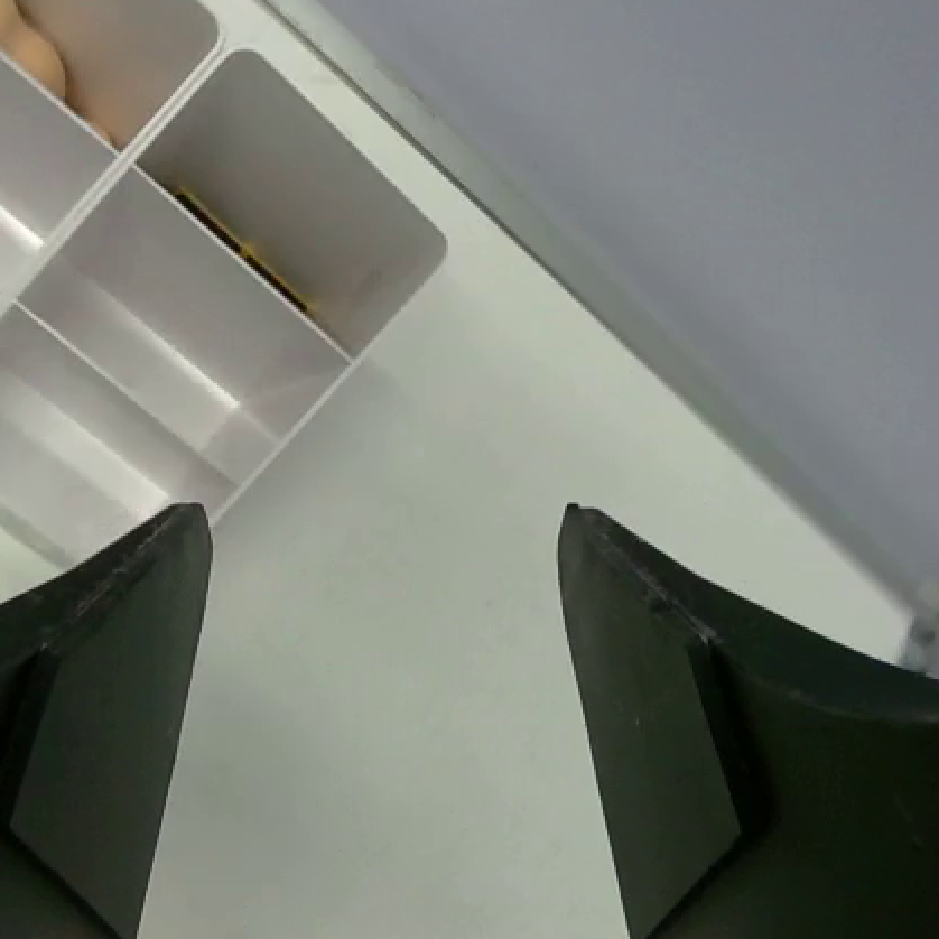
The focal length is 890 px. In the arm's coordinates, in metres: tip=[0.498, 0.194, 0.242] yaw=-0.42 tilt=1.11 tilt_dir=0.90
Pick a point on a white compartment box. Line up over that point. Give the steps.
White compartment box: pixel (90, 328)
Where the gripper would land: (132, 555)
Gap right in the picture ≈ -0.022 m
Gap up in the picture ≈ 0.092 m
Picture right, in the arm's axes = (cos(yaw), sin(yaw)) = (cos(-0.42), sin(-0.42)) = (0.913, -0.408)
Picture up, in the arm's axes = (-sin(yaw), cos(yaw)) = (0.408, 0.913)
Move = gap right × picture right + gap up × picture up = -0.022 × (0.913, -0.408) + 0.092 × (0.408, 0.913) = (0.017, 0.093) m
Goal = tip + move = (0.498, 0.194) + (0.017, 0.093) = (0.515, 0.287) m
Length of the move = √(0.017² + 0.093²) = 0.095 m
Lined up already (within 0.02 m)? 0.095 ≥ 0.02, so no
